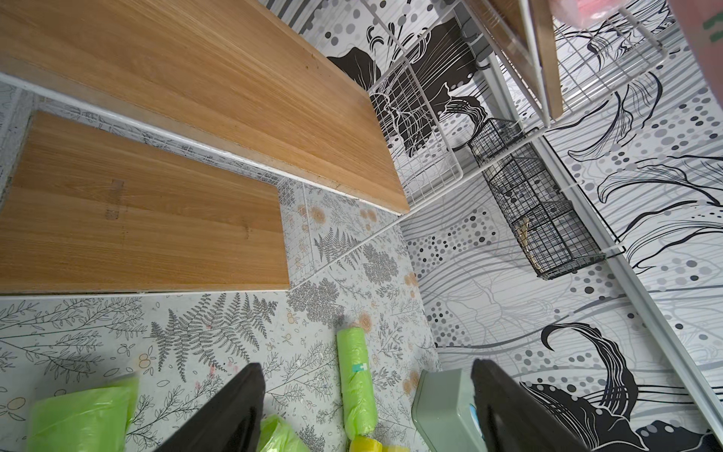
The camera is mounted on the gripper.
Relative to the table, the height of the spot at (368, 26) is 28 centimeters.
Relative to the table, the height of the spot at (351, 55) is 23 centimeters.
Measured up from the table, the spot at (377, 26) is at 29 centimeters.
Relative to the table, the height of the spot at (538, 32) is 41 centimeters.
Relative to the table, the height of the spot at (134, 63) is 25 centimeters.
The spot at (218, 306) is 0 centimeters above the table.
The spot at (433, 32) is 36 centimeters above the table.
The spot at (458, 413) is 10 centimeters above the table.
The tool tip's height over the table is 29 centimeters.
